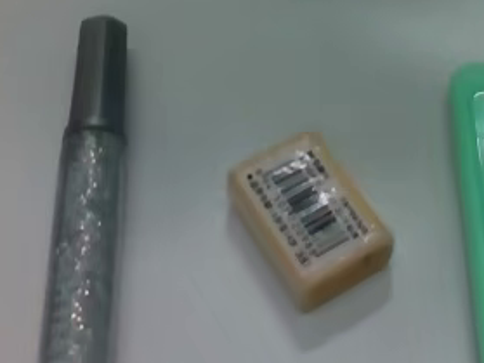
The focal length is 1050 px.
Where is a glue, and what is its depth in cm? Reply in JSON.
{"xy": [78, 266], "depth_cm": 21.2}
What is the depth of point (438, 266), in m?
0.226
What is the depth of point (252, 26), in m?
0.266
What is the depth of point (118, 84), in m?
0.244
